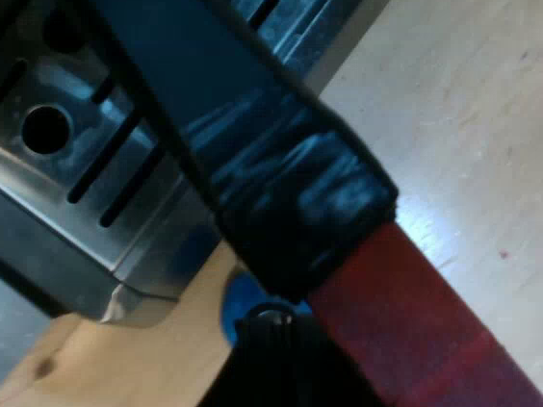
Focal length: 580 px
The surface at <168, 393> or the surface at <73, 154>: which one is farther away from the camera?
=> surface at <168, 393>
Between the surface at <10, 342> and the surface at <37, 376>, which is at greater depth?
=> surface at <37, 376>
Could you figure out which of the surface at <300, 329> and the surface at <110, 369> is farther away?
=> surface at <110, 369>
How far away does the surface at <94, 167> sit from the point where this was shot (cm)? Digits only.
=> 22.8
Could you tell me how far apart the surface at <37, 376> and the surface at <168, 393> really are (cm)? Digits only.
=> 6.4
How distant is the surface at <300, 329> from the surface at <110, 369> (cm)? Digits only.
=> 20.2
